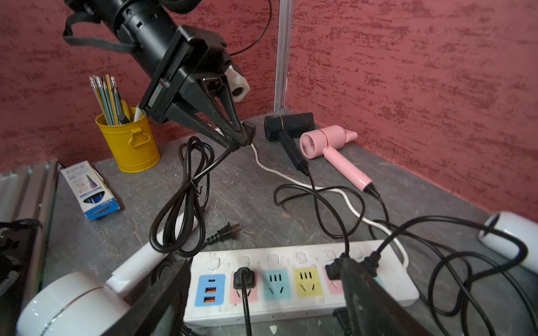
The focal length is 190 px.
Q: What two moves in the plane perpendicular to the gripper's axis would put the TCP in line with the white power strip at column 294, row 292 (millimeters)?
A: Move the gripper 35 millimeters to the right and 155 millimeters down.
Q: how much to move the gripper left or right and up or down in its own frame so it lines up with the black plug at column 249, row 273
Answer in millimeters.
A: In gripper coordinates, pointing the fingers straight at the black plug at column 249, row 273 calls for a shift of 21 millimeters to the left and 130 millimeters down.
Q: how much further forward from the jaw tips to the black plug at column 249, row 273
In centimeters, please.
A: Something like 9.1 centimeters.
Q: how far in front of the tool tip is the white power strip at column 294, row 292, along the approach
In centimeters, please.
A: 8.5 centimeters more.
